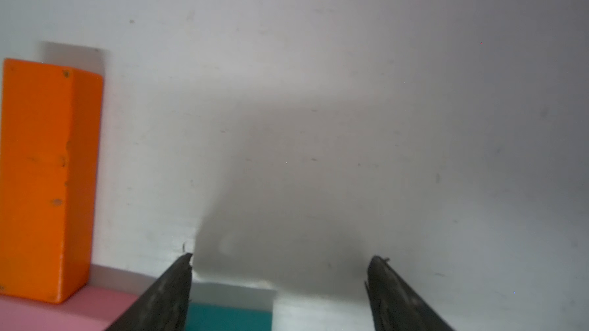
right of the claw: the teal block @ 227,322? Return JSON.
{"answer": false}
